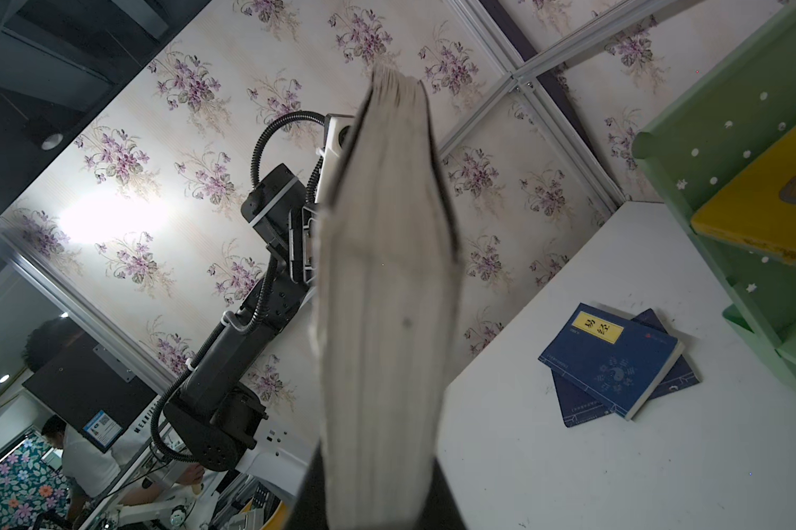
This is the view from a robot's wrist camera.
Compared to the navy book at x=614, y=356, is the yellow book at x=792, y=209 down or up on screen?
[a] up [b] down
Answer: a
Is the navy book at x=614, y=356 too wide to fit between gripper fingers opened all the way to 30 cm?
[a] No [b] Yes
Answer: a
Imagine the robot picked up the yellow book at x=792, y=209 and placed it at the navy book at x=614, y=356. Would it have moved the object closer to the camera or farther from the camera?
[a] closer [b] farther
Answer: b
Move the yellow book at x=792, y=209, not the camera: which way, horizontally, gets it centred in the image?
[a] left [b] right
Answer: a
